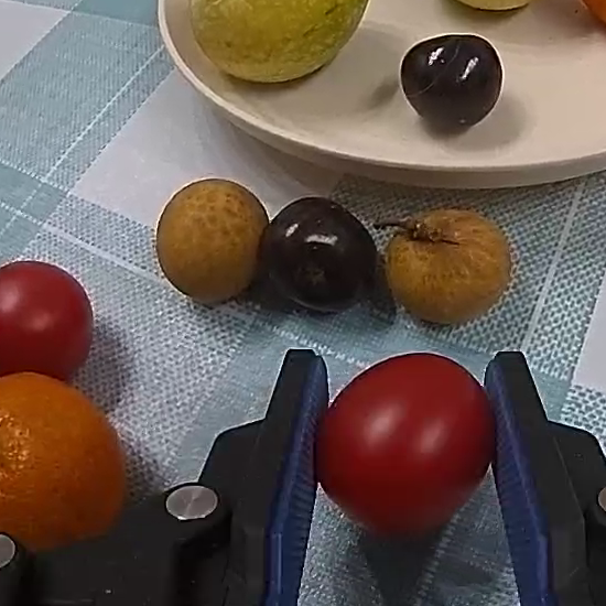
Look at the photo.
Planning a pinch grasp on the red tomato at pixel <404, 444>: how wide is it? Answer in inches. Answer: It's about 1.1 in across.
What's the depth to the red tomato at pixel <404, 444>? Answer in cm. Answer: Roughly 9.8 cm from the viewpoint.
